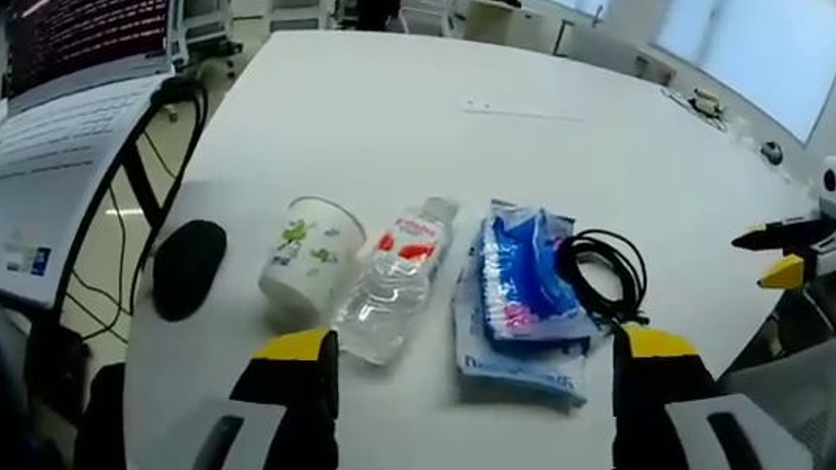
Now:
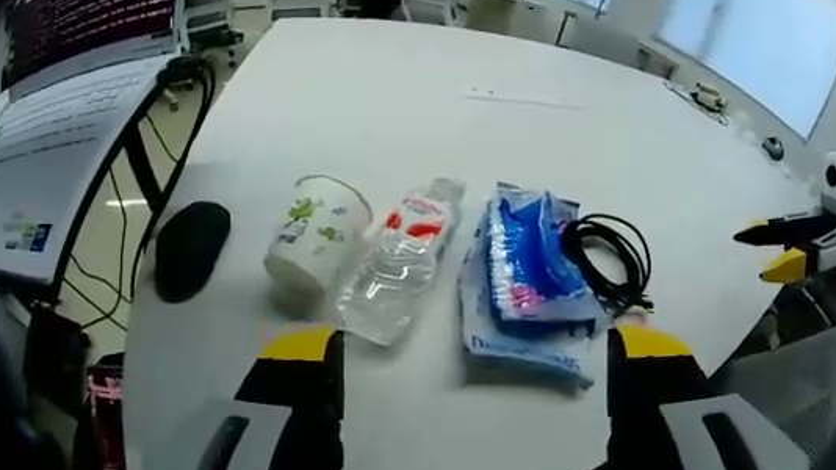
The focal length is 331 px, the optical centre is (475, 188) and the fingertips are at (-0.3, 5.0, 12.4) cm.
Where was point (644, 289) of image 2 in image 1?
[640, 304]
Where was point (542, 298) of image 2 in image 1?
[535, 318]
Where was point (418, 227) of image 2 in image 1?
[410, 249]
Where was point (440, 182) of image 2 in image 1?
[433, 202]
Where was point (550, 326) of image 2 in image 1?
[543, 345]
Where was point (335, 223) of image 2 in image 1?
[328, 245]
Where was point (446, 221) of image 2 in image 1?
[439, 242]
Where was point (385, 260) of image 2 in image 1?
[379, 282]
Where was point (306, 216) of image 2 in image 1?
[299, 239]
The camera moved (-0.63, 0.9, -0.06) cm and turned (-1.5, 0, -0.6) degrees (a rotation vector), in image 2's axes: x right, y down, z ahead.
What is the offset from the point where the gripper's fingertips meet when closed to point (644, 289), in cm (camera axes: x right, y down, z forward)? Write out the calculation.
Match in image 1: (640, 304)
Lens distortion: too large to triangulate
Estimated depth ≈ 29.9 cm
Right of the camera ≈ 17.4 cm
Down from the camera ≈ 10.4 cm
From the fingertips = (right, down, depth) − fingertips = (17.4, 10.4, 29.9) − (-0.3, 5.0, 12.4) = (17.7, 5.4, 17.5) cm
Between the fingers? no
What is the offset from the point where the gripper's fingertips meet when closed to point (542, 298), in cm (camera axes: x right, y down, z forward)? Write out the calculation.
Match in image 1: (535, 318)
Lens distortion: too large to triangulate
Estimated depth ≈ 24.6 cm
Right of the camera ≈ 5.2 cm
Down from the camera ≈ 8.6 cm
From the fingertips = (right, down, depth) − fingertips = (5.2, 8.6, 24.6) − (-0.3, 5.0, 12.4) = (5.5, 3.6, 12.2) cm
Between the fingers? no
